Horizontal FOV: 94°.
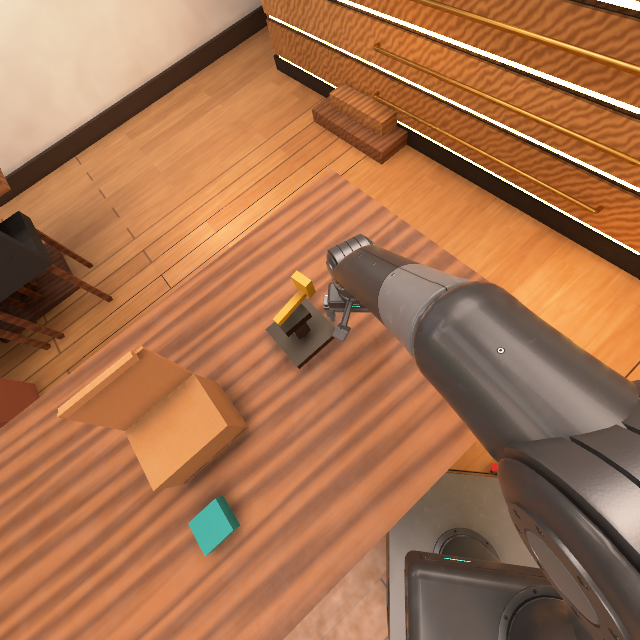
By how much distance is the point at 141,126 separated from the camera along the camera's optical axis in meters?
2.570

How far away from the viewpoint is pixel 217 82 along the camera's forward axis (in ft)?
8.614

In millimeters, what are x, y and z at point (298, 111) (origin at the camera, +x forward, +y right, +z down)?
(2295, -165, -1604)

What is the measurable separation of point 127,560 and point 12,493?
1.204ft

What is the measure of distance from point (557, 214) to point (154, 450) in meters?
1.957

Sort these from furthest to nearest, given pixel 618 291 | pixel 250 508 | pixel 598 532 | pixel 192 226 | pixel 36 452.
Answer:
pixel 192 226, pixel 618 291, pixel 36 452, pixel 250 508, pixel 598 532

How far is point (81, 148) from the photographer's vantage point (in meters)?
2.561

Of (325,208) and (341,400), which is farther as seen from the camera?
(325,208)

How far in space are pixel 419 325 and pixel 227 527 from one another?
611 mm

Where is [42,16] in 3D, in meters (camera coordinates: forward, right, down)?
(2.001, -1.862, -2.037)

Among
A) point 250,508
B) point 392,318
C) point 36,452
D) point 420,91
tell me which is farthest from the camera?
point 420,91

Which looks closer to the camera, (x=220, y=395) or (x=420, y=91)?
(x=220, y=395)

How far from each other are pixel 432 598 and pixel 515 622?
119 millimetres

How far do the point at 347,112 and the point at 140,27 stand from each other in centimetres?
184.5

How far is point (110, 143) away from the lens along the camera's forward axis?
255.3cm

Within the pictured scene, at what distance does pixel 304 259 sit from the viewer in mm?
840

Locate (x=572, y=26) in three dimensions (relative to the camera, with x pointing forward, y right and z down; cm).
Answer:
(102.5, 86.8, -100.9)

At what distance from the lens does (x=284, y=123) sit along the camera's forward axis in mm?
2270

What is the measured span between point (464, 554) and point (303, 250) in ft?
3.061

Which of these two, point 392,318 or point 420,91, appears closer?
point 392,318

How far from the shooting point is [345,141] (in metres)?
2.088

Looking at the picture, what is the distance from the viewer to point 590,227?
143.8 cm

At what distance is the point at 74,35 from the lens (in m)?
2.145
